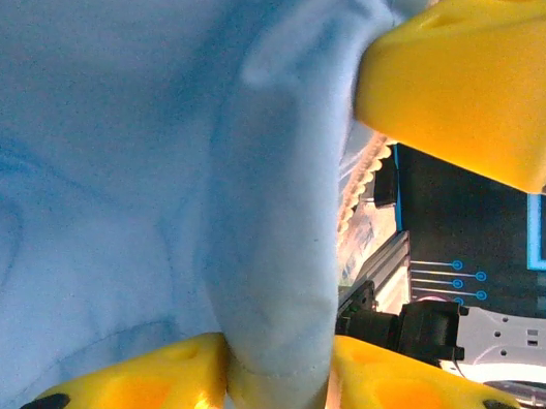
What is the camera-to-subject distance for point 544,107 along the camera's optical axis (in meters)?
0.065

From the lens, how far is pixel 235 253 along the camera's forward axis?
79 millimetres

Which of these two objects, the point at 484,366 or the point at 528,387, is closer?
the point at 484,366

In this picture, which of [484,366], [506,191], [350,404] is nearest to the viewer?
[350,404]

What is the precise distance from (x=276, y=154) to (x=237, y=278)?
27mm

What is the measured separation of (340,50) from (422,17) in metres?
0.017

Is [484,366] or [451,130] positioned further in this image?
[484,366]

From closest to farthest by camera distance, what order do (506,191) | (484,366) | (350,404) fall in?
1. (350,404)
2. (484,366)
3. (506,191)

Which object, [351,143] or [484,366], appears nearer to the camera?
[351,143]

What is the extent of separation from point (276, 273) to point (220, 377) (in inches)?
1.00

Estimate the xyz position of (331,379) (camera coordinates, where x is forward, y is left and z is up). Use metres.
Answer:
(0.077, -0.011, -0.034)

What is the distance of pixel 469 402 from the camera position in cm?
6.3

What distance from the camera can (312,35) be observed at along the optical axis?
2.72 inches

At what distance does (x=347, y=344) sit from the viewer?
0.272 feet

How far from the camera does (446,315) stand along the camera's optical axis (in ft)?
1.443

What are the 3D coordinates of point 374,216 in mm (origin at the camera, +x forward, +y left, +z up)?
(618, -156, -18)

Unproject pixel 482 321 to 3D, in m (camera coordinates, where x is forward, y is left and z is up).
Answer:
(0.414, -0.216, -0.121)

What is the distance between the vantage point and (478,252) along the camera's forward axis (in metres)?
0.728

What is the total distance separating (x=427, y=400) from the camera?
0.068 metres

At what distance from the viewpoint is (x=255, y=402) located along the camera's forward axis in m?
0.083

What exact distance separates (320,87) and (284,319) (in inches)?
1.68

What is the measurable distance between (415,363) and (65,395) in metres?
0.061

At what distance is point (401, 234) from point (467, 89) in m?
0.738
